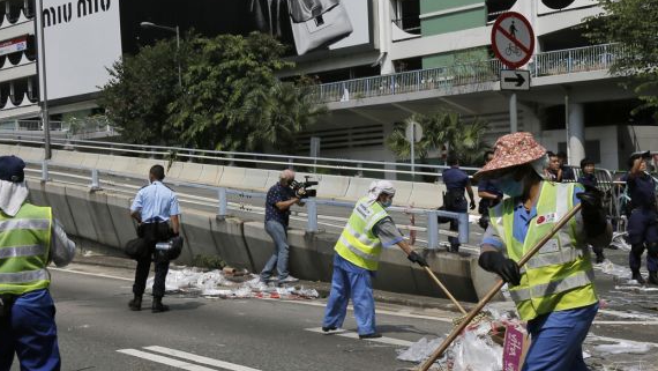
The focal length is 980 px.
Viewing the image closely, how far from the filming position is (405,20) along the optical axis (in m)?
44.2

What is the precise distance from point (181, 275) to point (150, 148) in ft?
61.6

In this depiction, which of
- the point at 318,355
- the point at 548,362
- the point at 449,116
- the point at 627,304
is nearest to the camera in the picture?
the point at 548,362

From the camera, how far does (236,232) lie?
16389 mm

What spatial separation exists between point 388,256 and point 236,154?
54.1 ft

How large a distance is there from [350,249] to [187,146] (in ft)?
101

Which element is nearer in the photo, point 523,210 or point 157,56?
point 523,210

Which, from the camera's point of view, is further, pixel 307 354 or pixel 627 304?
pixel 627 304

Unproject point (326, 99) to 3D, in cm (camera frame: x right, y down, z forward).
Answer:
(-13, -378, 4359)

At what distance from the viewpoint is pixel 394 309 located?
12260mm

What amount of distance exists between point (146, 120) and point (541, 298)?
126 feet

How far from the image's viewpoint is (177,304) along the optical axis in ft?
42.7

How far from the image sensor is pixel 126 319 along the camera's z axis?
11493 millimetres

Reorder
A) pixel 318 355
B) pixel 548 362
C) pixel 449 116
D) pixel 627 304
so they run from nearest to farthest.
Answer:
pixel 548 362
pixel 318 355
pixel 627 304
pixel 449 116

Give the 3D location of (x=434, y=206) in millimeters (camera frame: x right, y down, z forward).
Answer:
(2621, 519, 24440)

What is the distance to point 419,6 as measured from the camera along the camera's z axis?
43143 mm

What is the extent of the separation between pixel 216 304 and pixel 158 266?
1069 millimetres

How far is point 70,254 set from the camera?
5733 mm

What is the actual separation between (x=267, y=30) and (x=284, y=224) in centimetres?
3513

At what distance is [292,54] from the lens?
47.9m

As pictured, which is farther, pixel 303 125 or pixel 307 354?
pixel 303 125

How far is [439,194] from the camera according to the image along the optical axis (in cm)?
2459

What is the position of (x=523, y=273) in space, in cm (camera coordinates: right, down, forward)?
(97, 44, 490)
